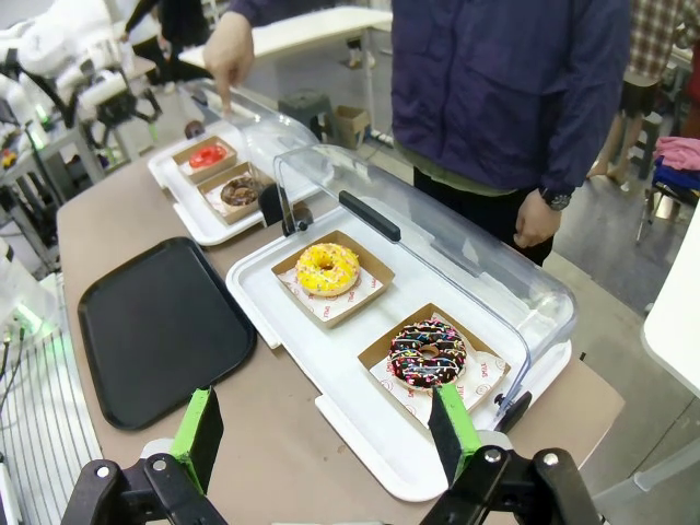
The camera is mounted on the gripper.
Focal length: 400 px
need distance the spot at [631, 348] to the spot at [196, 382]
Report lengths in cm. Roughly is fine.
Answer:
~161 cm
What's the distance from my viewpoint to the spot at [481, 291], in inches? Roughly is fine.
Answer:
~13 in
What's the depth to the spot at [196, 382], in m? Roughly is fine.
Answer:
~0.51 m
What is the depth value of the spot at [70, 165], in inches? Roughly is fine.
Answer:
~83 in
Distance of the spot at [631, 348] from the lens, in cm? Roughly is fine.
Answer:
~133 cm
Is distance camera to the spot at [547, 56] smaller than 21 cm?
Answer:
no
